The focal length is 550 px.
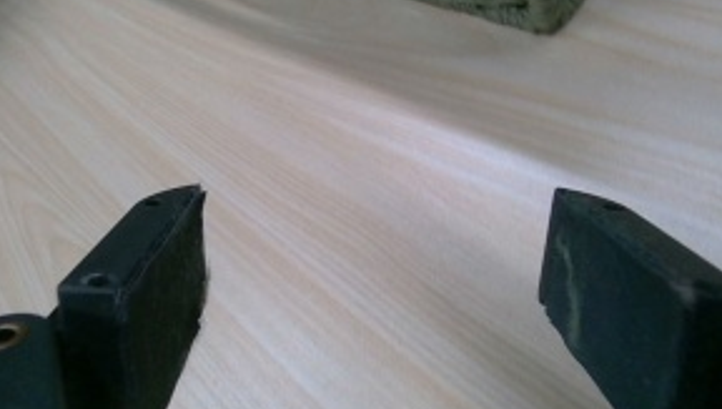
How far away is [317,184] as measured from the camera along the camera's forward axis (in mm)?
203

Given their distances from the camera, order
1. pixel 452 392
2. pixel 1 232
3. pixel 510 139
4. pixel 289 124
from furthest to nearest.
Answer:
pixel 1 232, pixel 289 124, pixel 510 139, pixel 452 392

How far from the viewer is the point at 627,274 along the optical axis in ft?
0.263

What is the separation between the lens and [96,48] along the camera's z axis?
32.1 cm

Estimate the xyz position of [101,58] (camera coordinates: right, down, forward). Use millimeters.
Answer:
(-156, -87, 313)

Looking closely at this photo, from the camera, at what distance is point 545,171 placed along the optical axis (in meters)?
0.168

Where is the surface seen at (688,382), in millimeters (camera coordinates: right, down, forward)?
(41, 22, 73)

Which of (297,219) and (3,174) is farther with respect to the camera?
(3,174)

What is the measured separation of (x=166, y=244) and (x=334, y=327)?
10.5 cm

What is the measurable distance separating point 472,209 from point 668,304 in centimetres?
10.1

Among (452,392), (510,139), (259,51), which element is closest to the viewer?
(452,392)

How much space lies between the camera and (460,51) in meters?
0.200

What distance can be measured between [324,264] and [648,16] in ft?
0.427

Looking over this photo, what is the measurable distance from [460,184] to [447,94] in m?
0.037

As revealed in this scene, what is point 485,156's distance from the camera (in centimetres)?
17.8

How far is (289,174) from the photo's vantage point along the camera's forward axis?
21.1 centimetres

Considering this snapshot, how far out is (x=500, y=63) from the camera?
190 mm

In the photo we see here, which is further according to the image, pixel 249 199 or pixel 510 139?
pixel 249 199

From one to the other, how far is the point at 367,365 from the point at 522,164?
0.255ft

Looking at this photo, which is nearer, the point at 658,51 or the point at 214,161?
the point at 658,51

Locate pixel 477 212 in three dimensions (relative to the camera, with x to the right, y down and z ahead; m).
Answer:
(0.036, 0.002, 0.172)

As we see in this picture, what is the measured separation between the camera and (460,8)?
203mm

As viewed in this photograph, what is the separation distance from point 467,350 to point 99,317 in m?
0.114
